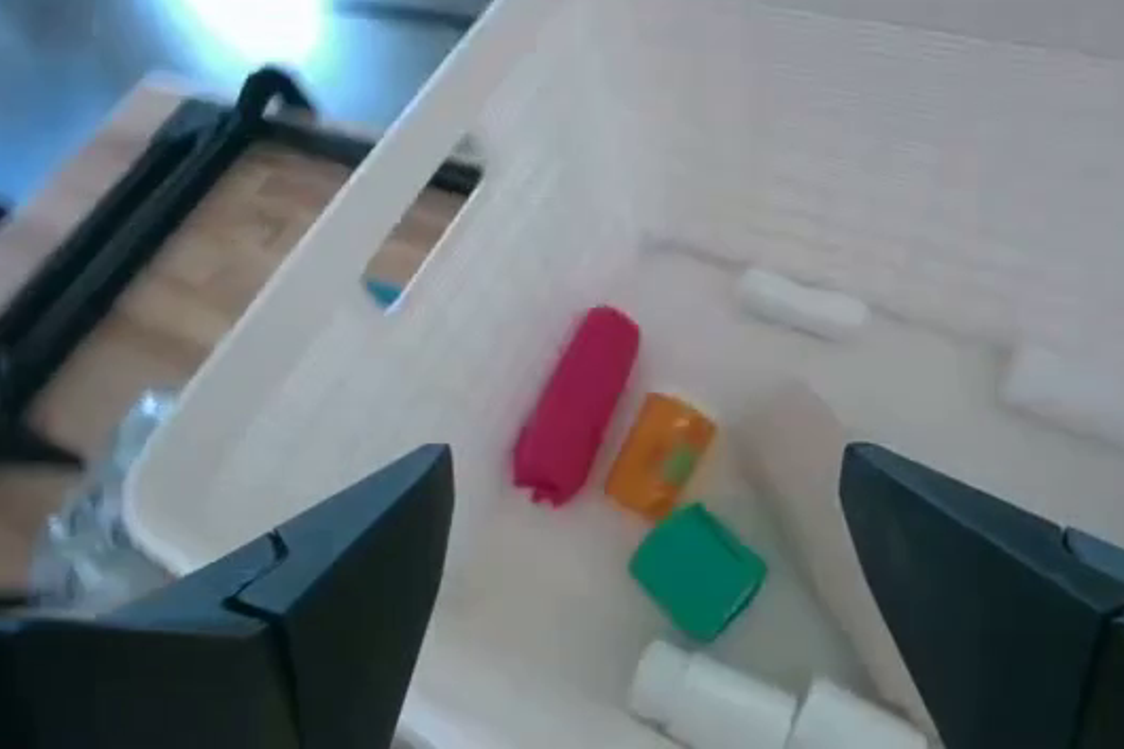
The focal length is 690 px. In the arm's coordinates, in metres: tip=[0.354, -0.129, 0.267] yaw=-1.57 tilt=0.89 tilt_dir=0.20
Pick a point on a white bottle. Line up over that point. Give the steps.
White bottle: pixel (719, 709)
Where the gripper would land: (756, 662)
Gap right in the picture ≈ -0.017 m
Gap up in the picture ≈ -0.022 m
Picture right, in the arm's axes = (cos(yaw), sin(yaw)) = (cos(-1.57), sin(-1.57)) = (0.001, -1.000)
Picture up, in the arm's axes = (-sin(yaw), cos(yaw)) = (1.000, 0.001)
Move = gap right × picture right + gap up × picture up = -0.017 × (0.001, -1.000) + (-0.022) × (1.000, 0.001) = (-0.022, 0.017) m
New position = tip + move = (0.354, -0.129) + (-0.022, 0.017) = (0.332, -0.112) m
Length of the move = √((-0.022)² + 0.017²) = 0.028 m
Lined up before moving (within 0.02 m)? 0.028 ≥ 0.02, so no
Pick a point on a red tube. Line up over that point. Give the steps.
Red tube: pixel (577, 399)
Where the gripper would land: (756, 662)
Gap right in the picture ≈ -0.083 m
Gap up in the picture ≈ 0.134 m
Picture right, in the arm's axes = (cos(yaw), sin(yaw)) = (cos(-1.57), sin(-1.57)) = (0.001, -1.000)
Picture up, in the arm's axes = (-sin(yaw), cos(yaw)) = (1.000, 0.001)
Move = gap right × picture right + gap up × picture up = -0.083 × (0.001, -1.000) + 0.134 × (1.000, 0.001) = (0.134, 0.083) m
New position = tip + move = (0.354, -0.129) + (0.134, 0.083) = (0.488, -0.046) m
Length of the move = √(0.134² + 0.083²) = 0.158 m
Lined up before moving (within 0.02 m)? 0.158 ≥ 0.02, so no
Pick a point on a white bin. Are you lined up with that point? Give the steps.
White bin: pixel (982, 153)
Where the gripper would land: (756, 662)
Gap right in the picture ≈ 0.120 m
Gap up in the picture ≈ 0.184 m
Picture right, in the arm's axes = (cos(yaw), sin(yaw)) = (cos(-1.57), sin(-1.57)) = (0.001, -1.000)
Picture up, in the arm's axes = (-sin(yaw), cos(yaw)) = (1.000, 0.001)
Move = gap right × picture right + gap up × picture up = 0.120 × (0.001, -1.000) + 0.184 × (1.000, 0.001) = (0.184, -0.120) m
New position = tip + move = (0.354, -0.129) + (0.184, -0.120) = (0.538, -0.249) m
Length of the move = √(0.184² + (-0.120)²) = 0.220 m
Lined up (within 0.02 m)? 0.220 ≥ 0.02, so no
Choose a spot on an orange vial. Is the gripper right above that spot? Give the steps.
Orange vial: pixel (673, 431)
Where the gripper would land: (756, 662)
Gap right in the picture ≈ -0.033 m
Gap up in the picture ≈ 0.117 m
Picture right, in the arm's axes = (cos(yaw), sin(yaw)) = (cos(-1.57), sin(-1.57)) = (0.001, -1.000)
Picture up, in the arm's axes = (-sin(yaw), cos(yaw)) = (1.000, 0.001)
Move = gap right × picture right + gap up × picture up = -0.033 × (0.001, -1.000) + 0.117 × (1.000, 0.001) = (0.117, 0.033) m
New position = tip + move = (0.354, -0.129) + (0.117, 0.033) = (0.471, -0.096) m
Length of the move = √(0.117² + 0.033²) = 0.122 m
Lined up (within 0.02 m)? 0.122 ≥ 0.02, so no
